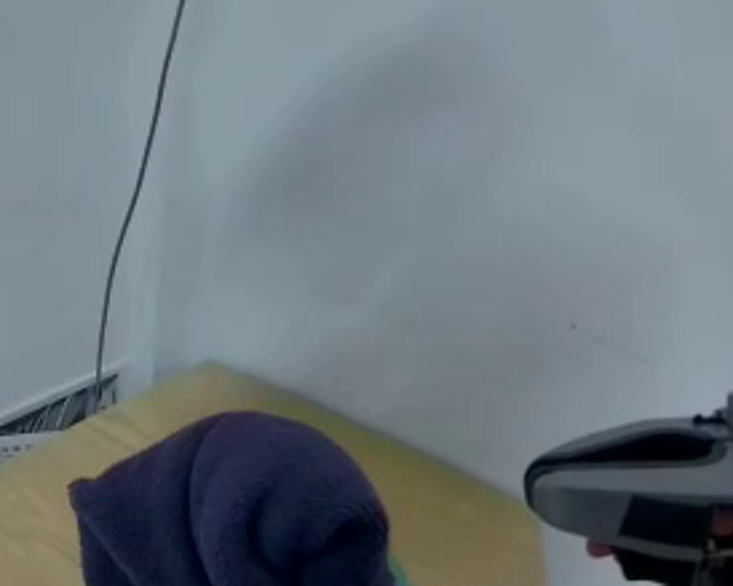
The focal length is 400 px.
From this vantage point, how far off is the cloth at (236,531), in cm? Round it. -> 8 cm
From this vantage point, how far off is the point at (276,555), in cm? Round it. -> 8 cm
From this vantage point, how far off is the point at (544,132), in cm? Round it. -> 51 cm
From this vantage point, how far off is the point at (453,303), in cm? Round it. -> 58 cm
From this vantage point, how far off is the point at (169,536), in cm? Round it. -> 8 cm
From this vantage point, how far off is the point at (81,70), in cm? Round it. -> 42 cm
